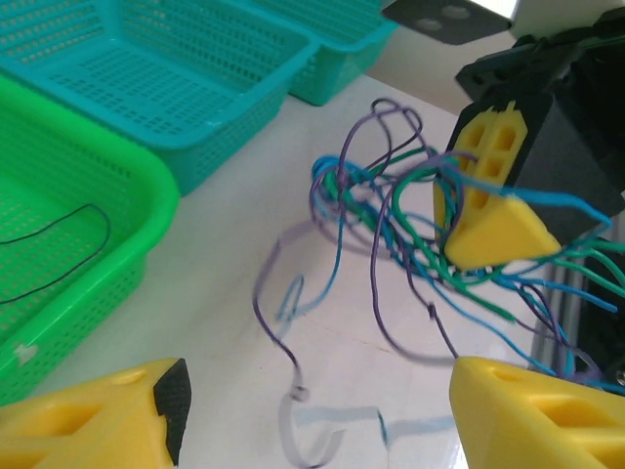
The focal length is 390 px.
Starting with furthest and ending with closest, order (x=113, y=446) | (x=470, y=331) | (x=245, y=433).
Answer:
(x=470, y=331)
(x=245, y=433)
(x=113, y=446)

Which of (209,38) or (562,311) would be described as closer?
(562,311)

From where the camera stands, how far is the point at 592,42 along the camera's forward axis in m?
0.140

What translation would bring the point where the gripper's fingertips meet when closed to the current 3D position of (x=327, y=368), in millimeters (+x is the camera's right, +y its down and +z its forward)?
(10, 74, 215)

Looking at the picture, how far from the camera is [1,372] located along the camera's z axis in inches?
7.05

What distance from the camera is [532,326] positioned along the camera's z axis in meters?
0.371

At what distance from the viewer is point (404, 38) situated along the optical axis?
2.093 feet

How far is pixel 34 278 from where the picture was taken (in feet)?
1.004

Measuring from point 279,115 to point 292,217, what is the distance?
7.14 inches

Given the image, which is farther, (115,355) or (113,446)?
(115,355)

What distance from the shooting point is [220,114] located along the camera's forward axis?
32.1 centimetres

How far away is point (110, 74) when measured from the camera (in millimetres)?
500

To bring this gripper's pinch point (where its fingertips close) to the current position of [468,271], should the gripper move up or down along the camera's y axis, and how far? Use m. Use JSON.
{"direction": "up", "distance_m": 0.018}

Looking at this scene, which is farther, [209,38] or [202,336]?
[209,38]

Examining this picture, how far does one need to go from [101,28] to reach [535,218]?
0.614 m

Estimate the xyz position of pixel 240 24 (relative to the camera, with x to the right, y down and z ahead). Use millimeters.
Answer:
(-89, -256, 467)

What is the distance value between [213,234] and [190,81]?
0.264 m

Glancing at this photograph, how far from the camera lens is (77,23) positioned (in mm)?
505

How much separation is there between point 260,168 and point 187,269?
156 mm

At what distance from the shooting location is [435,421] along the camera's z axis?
296 mm

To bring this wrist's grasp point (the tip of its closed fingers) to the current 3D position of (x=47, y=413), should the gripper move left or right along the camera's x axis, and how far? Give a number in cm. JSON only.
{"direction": "left", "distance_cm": 4.9}

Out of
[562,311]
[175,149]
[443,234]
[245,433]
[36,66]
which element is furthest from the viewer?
[36,66]

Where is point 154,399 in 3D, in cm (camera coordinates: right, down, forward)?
(-3.2, 3.3, 7.7)

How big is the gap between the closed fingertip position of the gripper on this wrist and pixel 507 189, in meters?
0.097

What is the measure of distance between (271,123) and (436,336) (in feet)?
1.077

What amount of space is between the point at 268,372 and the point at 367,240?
0.166 metres

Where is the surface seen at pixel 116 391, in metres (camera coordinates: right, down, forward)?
(-0.038, 0.031, 0.074)
